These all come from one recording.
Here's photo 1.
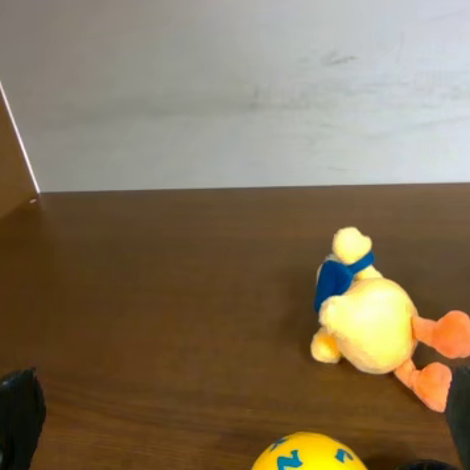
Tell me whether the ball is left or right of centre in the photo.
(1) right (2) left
1
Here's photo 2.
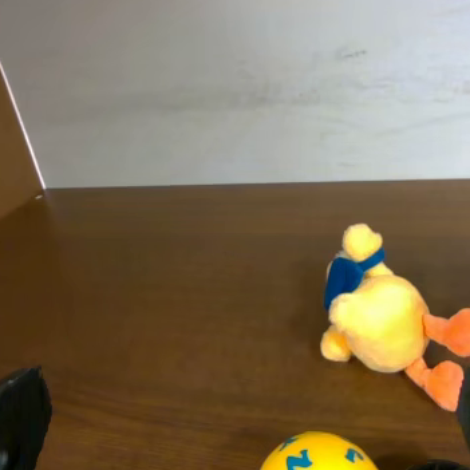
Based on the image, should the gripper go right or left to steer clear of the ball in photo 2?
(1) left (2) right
1
